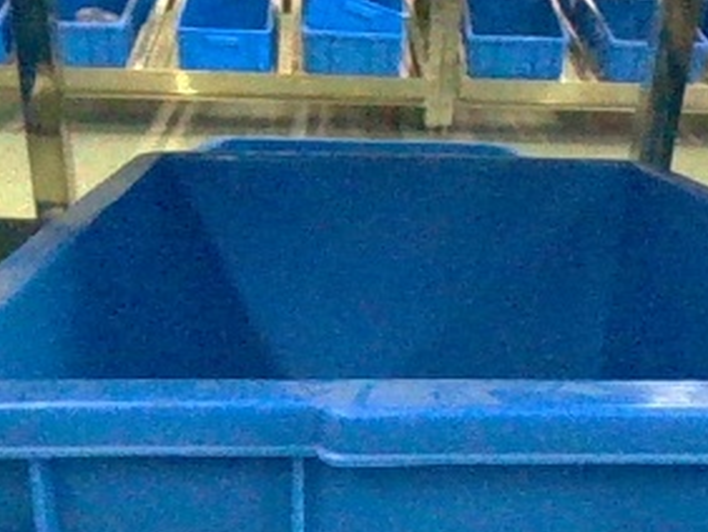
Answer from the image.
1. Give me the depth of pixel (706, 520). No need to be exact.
26 cm
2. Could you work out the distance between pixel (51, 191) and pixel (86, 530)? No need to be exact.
88 cm
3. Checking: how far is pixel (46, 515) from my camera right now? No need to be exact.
25 cm
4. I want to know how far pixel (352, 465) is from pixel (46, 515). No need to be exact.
8 cm
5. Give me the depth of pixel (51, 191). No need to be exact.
109 cm
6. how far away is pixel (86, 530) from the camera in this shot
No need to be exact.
26 cm
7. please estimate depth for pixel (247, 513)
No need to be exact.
25 cm
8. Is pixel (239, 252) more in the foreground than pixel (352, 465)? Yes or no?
no
